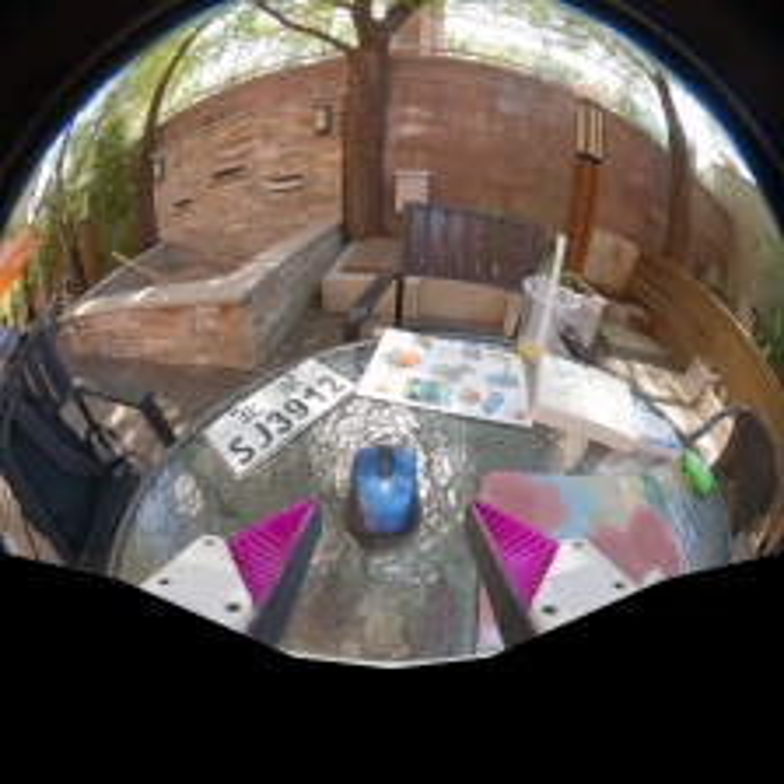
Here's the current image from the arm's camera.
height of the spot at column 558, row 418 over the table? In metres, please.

0.02

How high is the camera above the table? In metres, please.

0.24

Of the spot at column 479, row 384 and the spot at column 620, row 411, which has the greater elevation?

spot at column 620, row 411

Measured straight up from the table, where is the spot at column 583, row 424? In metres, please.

0.02

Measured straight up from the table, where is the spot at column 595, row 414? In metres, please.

0.03

